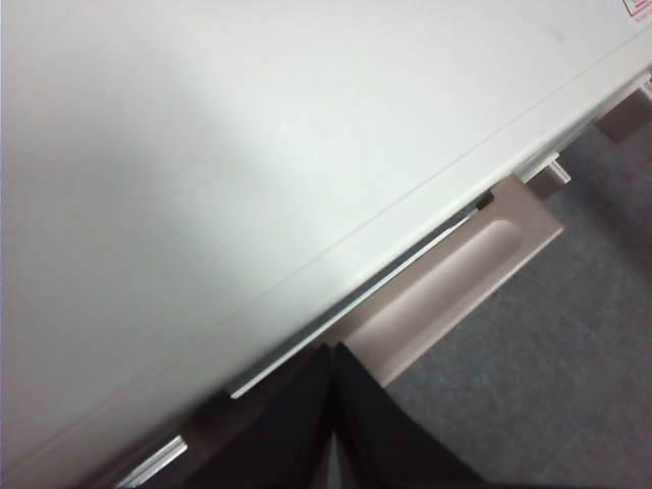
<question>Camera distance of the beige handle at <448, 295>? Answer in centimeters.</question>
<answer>14.2 centimeters</answer>
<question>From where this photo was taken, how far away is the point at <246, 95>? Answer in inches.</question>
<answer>4.7 inches</answer>
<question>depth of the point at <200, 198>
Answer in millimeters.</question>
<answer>111 millimeters</answer>
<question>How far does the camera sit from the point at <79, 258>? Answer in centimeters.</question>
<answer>10.2 centimeters</answer>
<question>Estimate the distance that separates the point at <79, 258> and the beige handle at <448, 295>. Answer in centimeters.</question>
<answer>10.0 centimeters</answer>
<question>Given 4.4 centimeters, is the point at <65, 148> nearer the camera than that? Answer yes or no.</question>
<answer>no</answer>
